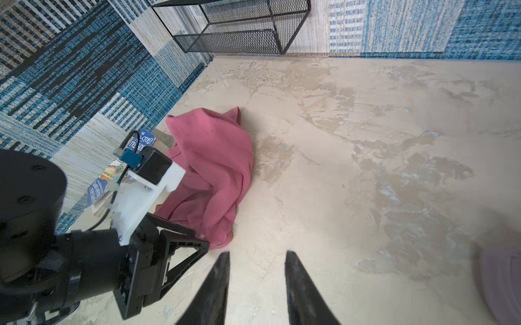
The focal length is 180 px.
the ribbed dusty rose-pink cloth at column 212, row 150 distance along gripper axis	19.7 cm
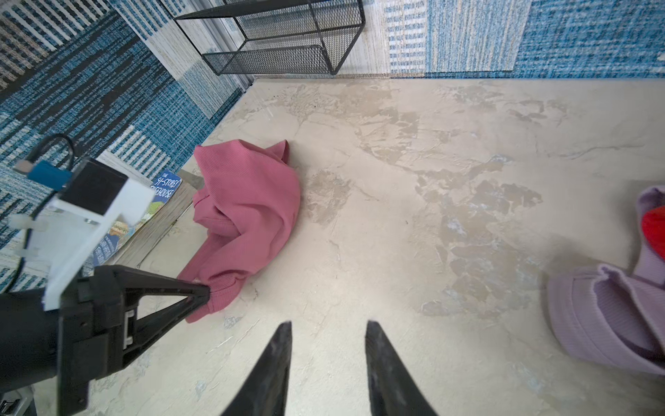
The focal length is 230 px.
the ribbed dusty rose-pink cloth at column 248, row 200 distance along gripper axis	20.6 cm
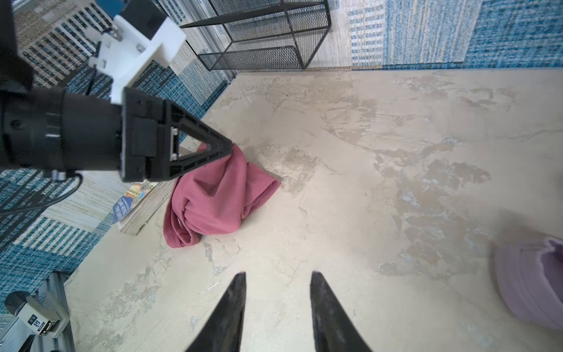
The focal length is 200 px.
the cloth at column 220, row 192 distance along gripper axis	19.7 cm
